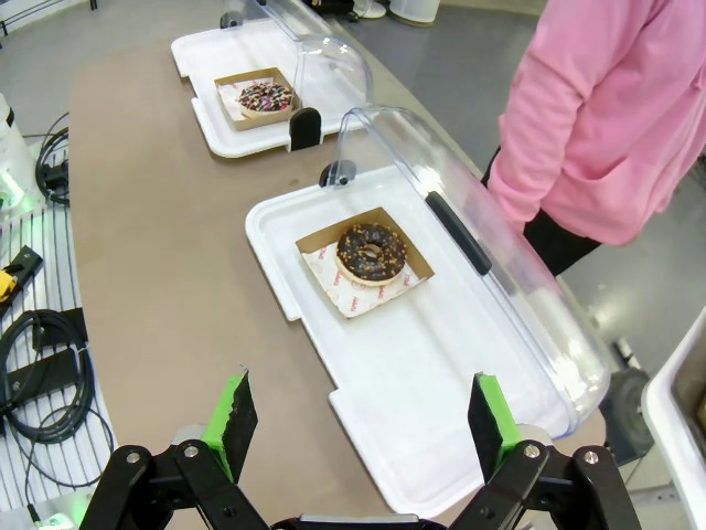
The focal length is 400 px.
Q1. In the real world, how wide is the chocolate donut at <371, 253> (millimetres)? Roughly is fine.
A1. 91

